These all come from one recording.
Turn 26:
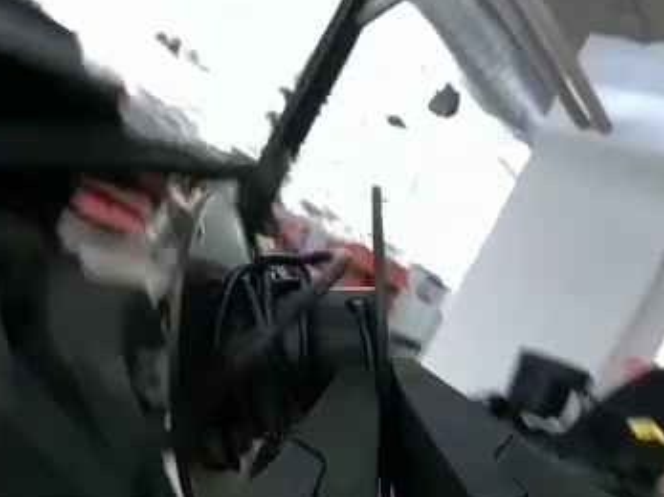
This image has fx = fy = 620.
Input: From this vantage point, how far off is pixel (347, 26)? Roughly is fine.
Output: 0.7 metres
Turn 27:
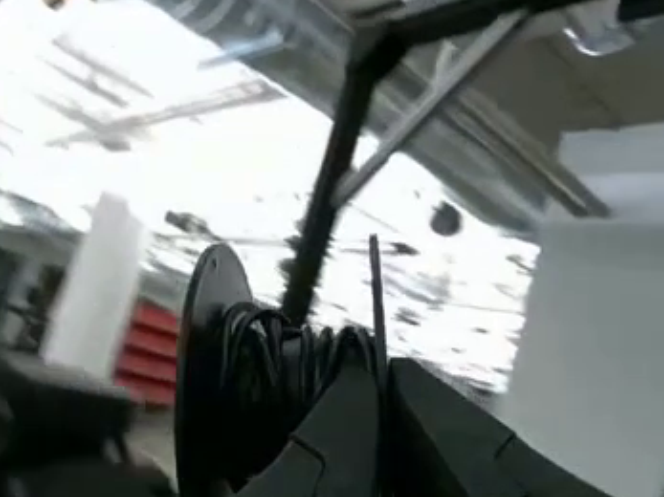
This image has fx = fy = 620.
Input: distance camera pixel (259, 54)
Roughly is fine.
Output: 2.8 metres
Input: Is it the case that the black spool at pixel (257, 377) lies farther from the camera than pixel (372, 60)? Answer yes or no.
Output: no
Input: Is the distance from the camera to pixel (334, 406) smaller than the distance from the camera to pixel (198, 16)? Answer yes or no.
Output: yes
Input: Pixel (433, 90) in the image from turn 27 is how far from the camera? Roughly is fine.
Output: 0.7 metres
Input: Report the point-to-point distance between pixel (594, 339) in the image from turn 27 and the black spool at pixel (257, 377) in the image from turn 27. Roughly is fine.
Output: 3.8 metres
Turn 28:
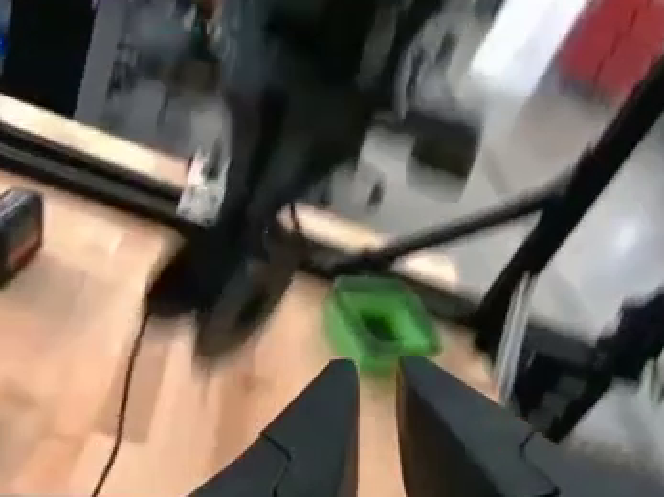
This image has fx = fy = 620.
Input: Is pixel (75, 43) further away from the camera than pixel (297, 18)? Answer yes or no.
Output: yes
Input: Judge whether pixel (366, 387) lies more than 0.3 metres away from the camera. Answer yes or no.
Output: yes
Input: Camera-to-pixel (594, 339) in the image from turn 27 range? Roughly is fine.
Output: 3.6 metres
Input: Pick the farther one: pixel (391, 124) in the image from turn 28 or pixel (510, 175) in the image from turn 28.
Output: pixel (510, 175) in the image from turn 28
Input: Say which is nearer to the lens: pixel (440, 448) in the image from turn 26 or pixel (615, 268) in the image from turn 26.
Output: pixel (440, 448) in the image from turn 26
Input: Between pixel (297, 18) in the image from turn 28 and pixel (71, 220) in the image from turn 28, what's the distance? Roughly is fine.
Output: 0.5 metres
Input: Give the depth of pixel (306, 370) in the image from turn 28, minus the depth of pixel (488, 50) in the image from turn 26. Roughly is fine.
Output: -3.0 metres
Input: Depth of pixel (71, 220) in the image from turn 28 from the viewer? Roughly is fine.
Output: 0.7 metres
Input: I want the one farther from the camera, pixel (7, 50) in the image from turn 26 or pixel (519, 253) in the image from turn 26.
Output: pixel (519, 253) in the image from turn 26
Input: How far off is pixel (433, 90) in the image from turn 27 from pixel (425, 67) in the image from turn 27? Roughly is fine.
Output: 2.7 metres
